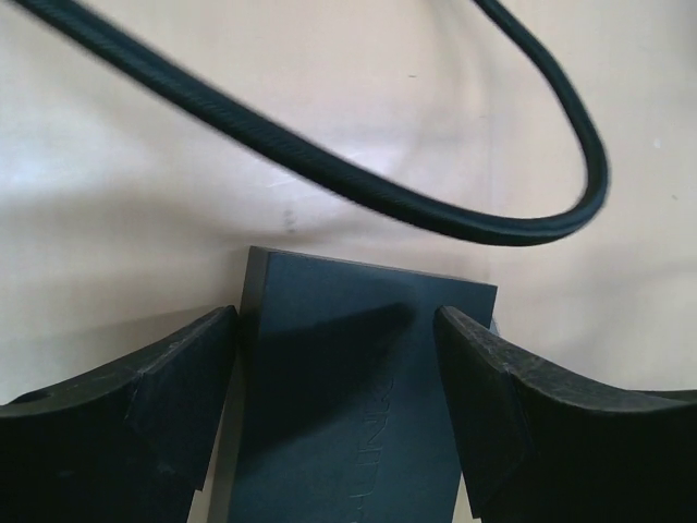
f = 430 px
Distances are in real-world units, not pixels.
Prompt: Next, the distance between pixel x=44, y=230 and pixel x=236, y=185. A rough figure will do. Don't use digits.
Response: six centimetres

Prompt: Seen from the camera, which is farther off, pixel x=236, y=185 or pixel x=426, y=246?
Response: pixel x=426, y=246

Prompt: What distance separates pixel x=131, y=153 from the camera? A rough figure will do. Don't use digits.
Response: thirteen centimetres

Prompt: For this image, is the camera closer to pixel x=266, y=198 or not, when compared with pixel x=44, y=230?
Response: no

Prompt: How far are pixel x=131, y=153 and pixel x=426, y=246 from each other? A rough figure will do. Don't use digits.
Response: twelve centimetres

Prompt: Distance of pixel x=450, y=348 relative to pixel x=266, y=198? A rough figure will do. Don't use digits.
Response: eight centimetres

